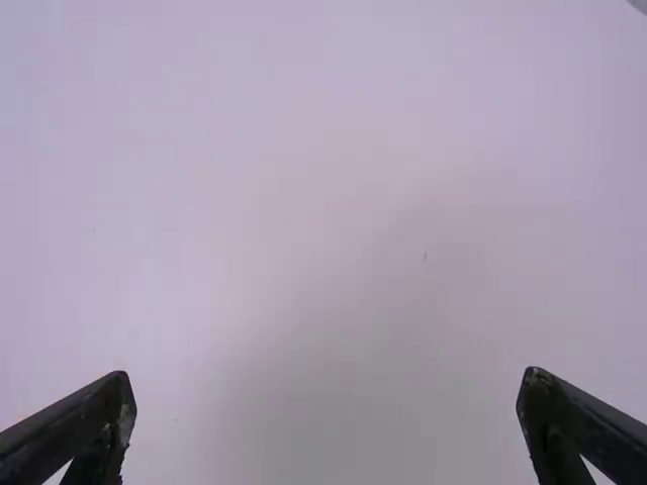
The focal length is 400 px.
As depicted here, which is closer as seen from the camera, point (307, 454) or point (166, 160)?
point (307, 454)

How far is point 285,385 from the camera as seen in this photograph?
0.596ft

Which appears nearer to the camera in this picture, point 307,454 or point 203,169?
point 307,454

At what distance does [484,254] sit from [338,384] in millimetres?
97

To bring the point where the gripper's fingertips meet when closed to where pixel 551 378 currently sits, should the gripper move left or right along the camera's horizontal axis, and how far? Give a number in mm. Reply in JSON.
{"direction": "right", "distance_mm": 47}

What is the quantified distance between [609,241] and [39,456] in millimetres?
244

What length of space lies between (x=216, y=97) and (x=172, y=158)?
40mm

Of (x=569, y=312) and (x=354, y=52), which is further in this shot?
(x=354, y=52)

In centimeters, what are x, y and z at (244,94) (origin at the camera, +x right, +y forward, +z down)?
(-4.2, 20.8, -8.0)

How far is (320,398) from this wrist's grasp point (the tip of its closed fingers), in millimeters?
94

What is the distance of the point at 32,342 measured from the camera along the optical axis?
17.8 centimetres

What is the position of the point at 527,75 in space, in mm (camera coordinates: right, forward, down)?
(114, 221, -97)

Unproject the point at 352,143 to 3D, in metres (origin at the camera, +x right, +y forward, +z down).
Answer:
(0.014, 0.206, -0.054)

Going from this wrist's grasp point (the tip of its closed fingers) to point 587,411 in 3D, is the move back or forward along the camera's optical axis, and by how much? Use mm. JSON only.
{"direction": "back", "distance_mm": 25}

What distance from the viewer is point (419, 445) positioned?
180 mm

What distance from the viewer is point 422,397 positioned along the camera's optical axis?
0.605 ft

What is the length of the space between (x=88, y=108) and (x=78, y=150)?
0.02 m

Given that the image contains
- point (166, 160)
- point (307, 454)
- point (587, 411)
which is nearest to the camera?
point (587, 411)

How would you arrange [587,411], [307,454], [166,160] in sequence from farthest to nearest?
[166,160] → [307,454] → [587,411]

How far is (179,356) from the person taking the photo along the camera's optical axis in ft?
0.59

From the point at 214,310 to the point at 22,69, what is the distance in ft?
0.53

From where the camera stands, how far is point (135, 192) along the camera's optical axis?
19.4 cm

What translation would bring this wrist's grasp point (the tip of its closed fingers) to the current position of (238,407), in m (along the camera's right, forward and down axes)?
(-0.040, 0.084, 0.038)

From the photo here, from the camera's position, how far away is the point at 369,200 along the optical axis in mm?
201

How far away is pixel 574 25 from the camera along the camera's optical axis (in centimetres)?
23.0

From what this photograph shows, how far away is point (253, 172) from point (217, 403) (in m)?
0.11

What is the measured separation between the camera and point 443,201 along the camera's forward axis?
0.668 ft
